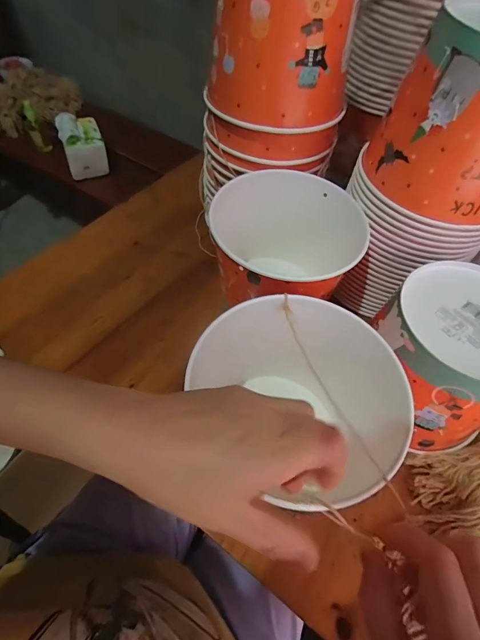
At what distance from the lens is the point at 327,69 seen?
0.341m

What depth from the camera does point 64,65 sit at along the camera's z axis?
1.373 m

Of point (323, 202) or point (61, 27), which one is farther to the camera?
point (61, 27)

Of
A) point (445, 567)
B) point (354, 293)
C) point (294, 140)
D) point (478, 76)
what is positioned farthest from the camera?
point (354, 293)

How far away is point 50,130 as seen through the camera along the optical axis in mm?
974

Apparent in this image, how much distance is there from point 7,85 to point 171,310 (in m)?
1.053

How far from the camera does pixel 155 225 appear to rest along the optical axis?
54.8 centimetres

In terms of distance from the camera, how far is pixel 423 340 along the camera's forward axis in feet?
0.941

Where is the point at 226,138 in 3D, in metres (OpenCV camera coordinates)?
(-0.016, -0.207, 0.402)

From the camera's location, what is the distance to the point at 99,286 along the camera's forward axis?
18.33 inches

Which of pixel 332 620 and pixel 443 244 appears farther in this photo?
pixel 443 244

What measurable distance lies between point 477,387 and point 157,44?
1473 mm

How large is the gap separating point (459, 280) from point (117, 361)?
1.196 feet

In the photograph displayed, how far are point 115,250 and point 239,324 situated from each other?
0.902 feet

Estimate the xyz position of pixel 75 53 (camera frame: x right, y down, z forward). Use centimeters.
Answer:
(-63.5, -102.7, 135.7)

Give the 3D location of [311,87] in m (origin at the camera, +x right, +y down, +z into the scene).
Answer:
(0.070, -0.229, 0.348)

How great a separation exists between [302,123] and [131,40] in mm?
1293

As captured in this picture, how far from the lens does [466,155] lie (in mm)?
294

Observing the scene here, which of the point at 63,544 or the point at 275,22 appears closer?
the point at 275,22

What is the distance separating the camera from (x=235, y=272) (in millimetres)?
349

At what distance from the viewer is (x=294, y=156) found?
1.320 feet

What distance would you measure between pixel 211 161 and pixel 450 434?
0.403 metres

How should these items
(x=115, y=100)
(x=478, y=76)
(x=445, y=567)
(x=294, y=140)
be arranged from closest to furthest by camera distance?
(x=445, y=567) → (x=478, y=76) → (x=294, y=140) → (x=115, y=100)
